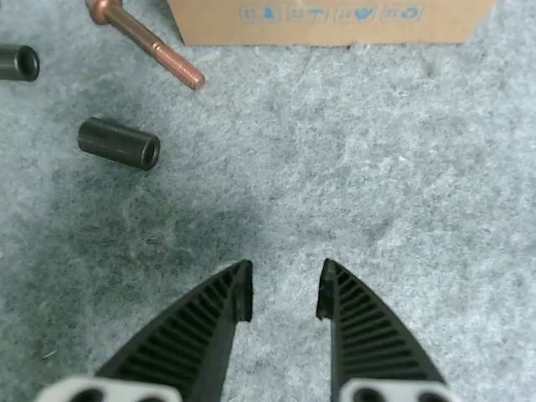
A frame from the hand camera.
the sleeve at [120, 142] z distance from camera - 180 millimeters
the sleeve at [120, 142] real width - 17 millimeters
